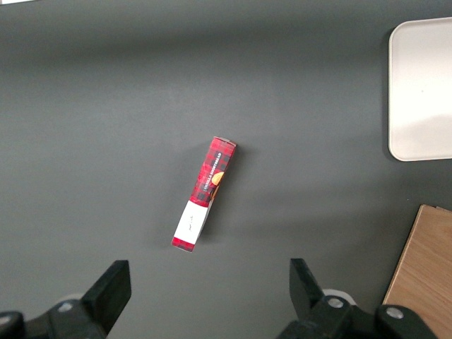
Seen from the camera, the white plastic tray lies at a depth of 512 millimetres.
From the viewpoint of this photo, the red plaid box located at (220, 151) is 468 millimetres away.
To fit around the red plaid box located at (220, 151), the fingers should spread 42 millimetres.
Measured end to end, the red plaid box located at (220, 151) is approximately 221 millimetres.
